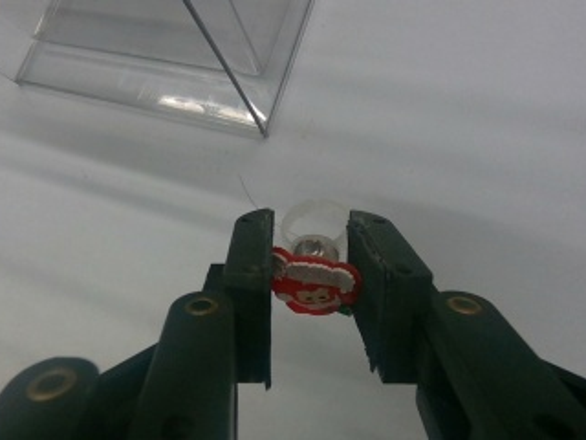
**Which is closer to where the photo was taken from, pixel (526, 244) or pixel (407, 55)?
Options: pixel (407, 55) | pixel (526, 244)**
pixel (526, 244)

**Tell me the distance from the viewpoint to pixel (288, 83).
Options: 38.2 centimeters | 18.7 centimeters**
18.7 centimeters

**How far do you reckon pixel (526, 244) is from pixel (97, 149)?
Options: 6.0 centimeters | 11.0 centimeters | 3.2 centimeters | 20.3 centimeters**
20.3 centimeters

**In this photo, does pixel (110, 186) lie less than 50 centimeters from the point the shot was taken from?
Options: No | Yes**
Yes

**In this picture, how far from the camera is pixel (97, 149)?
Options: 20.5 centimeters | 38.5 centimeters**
20.5 centimeters

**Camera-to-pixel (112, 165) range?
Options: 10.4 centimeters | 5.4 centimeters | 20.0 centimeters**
20.0 centimeters

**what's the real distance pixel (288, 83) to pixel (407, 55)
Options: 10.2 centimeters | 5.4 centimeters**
5.4 centimeters

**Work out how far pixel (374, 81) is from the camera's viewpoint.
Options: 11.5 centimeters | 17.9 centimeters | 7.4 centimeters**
17.9 centimeters

